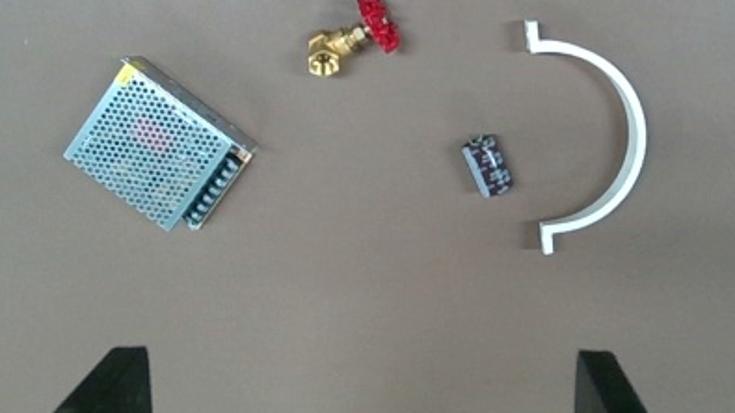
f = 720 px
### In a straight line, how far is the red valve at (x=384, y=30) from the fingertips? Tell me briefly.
42.6 cm in a straight line.

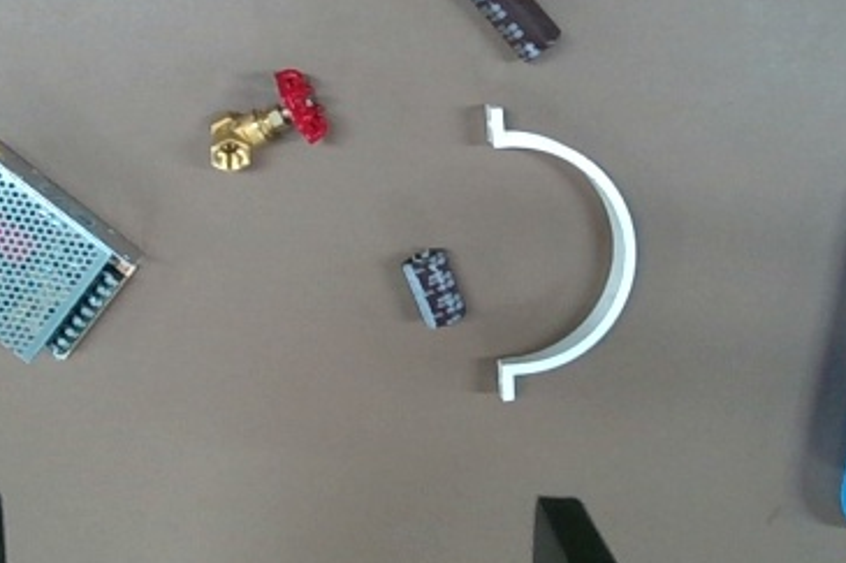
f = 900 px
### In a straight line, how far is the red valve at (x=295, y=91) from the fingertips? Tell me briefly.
41.5 cm in a straight line.

